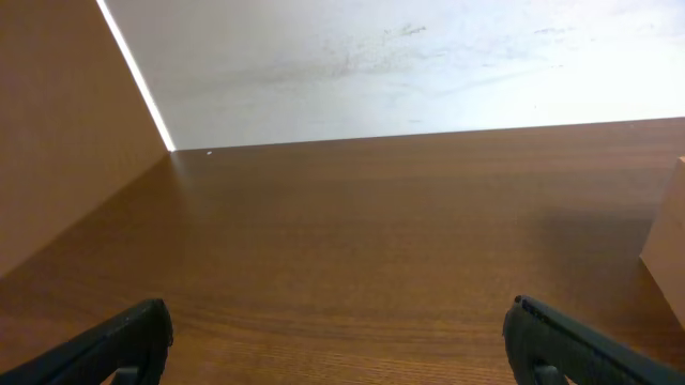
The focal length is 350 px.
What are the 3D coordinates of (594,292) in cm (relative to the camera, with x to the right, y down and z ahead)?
(20.7, 8.2, 28.5)

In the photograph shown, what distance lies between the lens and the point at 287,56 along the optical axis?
58.5 cm

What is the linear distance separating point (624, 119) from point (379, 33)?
15.89 inches

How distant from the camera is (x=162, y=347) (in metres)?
0.09

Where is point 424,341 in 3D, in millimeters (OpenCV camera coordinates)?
(63, 117, 273)

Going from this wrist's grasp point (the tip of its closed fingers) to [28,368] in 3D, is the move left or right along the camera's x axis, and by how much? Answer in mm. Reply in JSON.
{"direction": "left", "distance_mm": 53}

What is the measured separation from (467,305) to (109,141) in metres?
0.62

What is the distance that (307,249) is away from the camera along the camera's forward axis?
390 millimetres

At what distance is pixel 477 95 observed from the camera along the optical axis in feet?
1.83

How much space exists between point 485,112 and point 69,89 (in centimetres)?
65.8

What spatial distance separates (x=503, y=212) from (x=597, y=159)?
0.580 ft

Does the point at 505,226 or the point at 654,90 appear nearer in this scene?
the point at 505,226

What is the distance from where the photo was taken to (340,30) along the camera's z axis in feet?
1.79

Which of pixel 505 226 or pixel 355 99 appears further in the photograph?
pixel 355 99

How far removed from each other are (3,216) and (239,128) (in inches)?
14.42

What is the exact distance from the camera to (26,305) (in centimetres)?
38.6

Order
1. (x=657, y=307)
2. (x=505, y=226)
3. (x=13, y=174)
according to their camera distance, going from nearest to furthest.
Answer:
(x=657, y=307) < (x=505, y=226) < (x=13, y=174)

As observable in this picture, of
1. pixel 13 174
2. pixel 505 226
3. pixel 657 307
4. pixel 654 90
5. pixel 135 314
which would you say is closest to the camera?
pixel 135 314

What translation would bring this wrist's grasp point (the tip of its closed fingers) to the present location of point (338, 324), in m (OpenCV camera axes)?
(-0.004, 0.079, 0.204)

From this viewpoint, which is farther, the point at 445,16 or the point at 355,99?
the point at 355,99

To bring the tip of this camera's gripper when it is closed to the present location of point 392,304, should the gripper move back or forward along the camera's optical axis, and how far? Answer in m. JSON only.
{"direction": "forward", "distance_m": 0.213}

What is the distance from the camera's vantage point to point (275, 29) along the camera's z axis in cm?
56.4

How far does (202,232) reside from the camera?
17.85 inches

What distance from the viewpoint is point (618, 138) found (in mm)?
491

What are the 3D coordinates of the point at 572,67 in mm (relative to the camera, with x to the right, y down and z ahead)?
(338, -187, 510)

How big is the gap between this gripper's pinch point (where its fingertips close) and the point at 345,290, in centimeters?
24.3

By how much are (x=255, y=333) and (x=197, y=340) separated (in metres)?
0.05
